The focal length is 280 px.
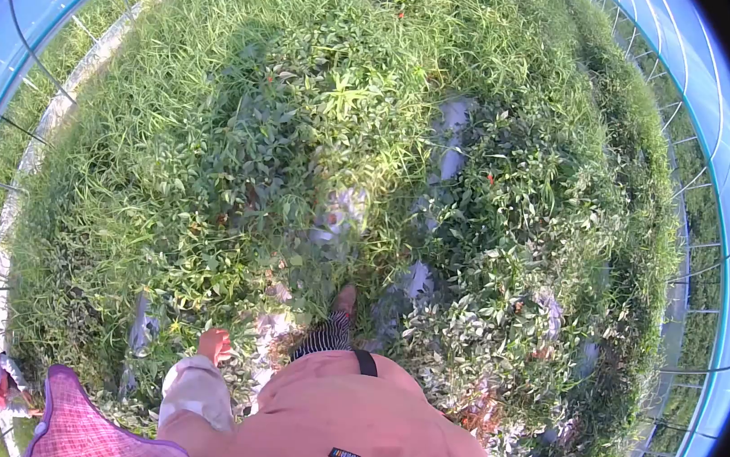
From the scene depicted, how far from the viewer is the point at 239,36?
1155 mm

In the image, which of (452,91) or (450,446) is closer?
(450,446)

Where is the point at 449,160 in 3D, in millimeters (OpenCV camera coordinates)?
(467, -373, 1437)

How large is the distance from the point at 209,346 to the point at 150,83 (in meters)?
1.442

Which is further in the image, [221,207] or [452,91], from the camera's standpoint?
[452,91]

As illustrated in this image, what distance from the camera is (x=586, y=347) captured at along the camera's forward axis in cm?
132.1

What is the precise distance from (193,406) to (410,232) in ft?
3.731

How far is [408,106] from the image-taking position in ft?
4.894

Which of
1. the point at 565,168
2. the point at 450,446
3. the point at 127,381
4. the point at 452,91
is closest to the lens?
the point at 450,446

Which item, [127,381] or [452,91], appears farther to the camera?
[452,91]

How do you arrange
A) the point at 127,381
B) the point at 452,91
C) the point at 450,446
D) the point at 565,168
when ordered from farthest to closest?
the point at 452,91 → the point at 565,168 → the point at 127,381 → the point at 450,446

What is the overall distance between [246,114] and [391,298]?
1.103 metres

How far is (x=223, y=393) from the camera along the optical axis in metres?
0.399

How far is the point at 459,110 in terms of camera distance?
1.552 m

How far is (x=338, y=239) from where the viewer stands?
1.242 m

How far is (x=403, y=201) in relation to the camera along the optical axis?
136.1 centimetres

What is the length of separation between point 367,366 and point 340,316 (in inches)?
29.26

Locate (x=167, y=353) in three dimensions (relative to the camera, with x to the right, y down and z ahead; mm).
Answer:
(-711, 450, 741)

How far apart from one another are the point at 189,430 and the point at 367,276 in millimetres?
1085

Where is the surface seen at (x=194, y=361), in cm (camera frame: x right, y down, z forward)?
(-31.9, 25.0, 40.5)

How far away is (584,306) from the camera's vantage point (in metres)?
1.353

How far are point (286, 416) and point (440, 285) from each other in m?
1.102

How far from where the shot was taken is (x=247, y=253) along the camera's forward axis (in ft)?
3.272
